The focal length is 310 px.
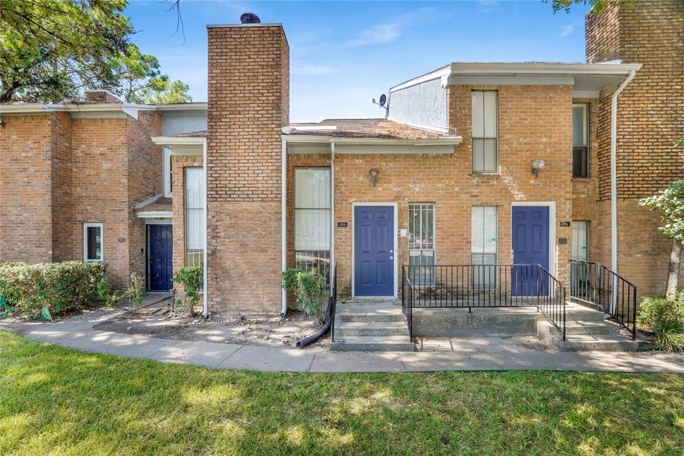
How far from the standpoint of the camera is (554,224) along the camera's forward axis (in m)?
7.12

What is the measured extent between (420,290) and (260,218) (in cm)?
402

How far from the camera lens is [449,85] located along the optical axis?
23.7 feet

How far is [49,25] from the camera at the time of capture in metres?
6.52

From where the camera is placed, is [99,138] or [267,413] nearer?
[267,413]

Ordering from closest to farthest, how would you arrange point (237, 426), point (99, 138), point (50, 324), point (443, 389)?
point (237, 426)
point (443, 389)
point (50, 324)
point (99, 138)

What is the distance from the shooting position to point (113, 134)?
9.52 m

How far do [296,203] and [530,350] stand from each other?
5679 mm

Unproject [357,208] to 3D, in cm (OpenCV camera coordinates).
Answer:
(36, -44, 728)

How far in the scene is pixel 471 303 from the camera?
682cm

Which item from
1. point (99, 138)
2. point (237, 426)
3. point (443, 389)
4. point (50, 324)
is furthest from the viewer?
point (99, 138)

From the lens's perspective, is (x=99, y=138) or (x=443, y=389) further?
(x=99, y=138)

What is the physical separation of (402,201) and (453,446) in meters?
4.97

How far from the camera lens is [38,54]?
5.99m

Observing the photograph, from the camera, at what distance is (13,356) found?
4.99 meters

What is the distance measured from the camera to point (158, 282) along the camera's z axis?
400 inches

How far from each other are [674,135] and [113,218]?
14.8 metres

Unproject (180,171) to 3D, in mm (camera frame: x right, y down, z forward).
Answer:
(-4152, -1447, 8062)

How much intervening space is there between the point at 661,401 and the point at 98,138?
1355cm

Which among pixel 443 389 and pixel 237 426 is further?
pixel 443 389

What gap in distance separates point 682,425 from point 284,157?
24.0ft

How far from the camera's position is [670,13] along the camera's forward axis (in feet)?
23.7

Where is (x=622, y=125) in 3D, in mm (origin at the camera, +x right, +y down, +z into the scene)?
(6487, -2374, 7281)
